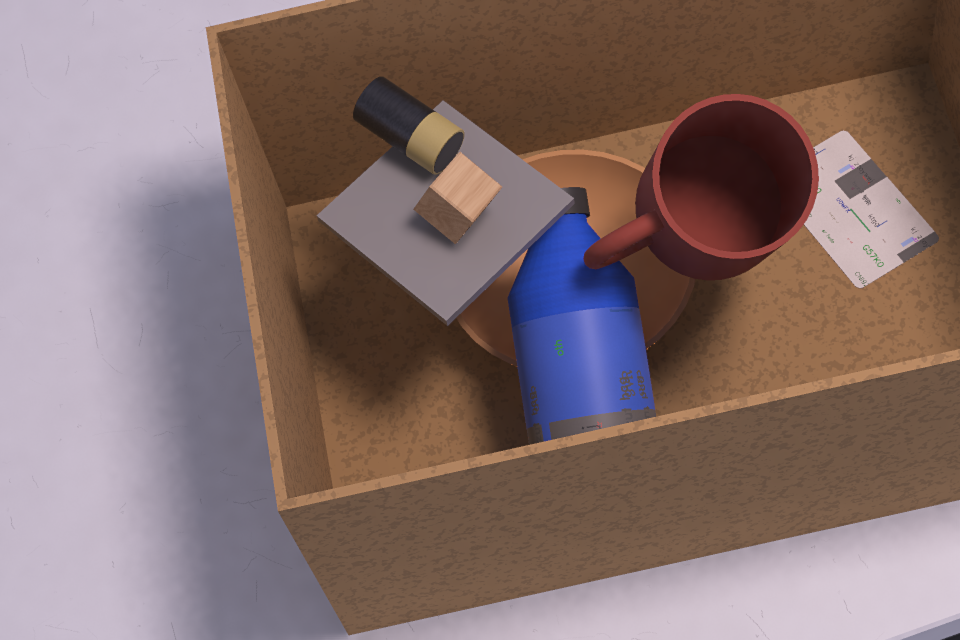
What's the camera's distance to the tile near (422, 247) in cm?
About 91.2 cm
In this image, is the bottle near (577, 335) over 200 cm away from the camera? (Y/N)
N
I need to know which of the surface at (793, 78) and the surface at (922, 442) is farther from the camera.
The surface at (793, 78)
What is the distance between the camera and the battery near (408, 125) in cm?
About 91.3 cm
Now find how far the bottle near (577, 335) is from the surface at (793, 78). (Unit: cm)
About 24.4 cm
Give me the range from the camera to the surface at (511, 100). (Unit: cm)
About 101.9 cm
